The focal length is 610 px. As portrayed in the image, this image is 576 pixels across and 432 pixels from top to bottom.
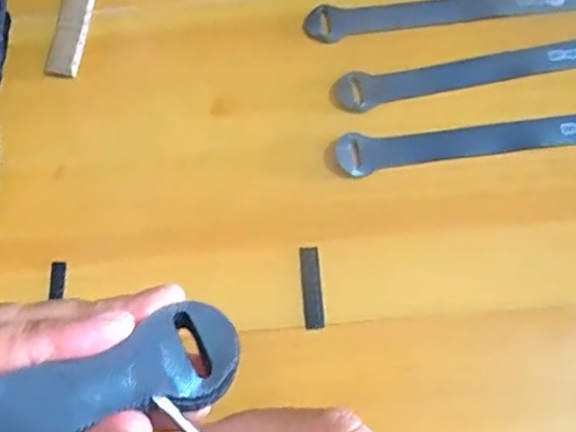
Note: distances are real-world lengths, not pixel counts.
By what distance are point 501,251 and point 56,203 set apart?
0.27 m

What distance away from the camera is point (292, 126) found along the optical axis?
0.39 meters

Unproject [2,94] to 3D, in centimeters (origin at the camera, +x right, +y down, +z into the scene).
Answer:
(-18.4, -7.8, 39.6)

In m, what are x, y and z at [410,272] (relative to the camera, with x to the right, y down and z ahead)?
(0.069, 0.032, 0.345)

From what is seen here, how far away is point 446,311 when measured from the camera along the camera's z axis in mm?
335

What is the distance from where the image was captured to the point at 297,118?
1.267ft

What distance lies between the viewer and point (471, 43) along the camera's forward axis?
1.314 ft

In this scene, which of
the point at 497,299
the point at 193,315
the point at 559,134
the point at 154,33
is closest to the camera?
the point at 193,315

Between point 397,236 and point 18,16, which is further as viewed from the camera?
point 18,16

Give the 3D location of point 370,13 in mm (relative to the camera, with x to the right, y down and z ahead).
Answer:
(55, -134, 412)

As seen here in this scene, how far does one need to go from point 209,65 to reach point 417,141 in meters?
0.14

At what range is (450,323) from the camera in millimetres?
333

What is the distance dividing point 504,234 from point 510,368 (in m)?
0.07

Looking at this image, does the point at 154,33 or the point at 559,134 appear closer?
the point at 559,134

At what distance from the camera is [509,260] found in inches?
13.51

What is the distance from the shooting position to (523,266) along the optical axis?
0.34 metres

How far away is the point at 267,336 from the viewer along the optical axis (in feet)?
1.10

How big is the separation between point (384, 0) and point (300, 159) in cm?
12.9

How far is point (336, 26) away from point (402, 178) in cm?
11.8

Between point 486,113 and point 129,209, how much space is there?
0.23 m

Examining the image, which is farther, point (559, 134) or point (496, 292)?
point (559, 134)

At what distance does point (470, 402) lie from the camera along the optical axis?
1.040 ft

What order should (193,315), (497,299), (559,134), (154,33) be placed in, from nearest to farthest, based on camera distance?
(193,315), (497,299), (559,134), (154,33)
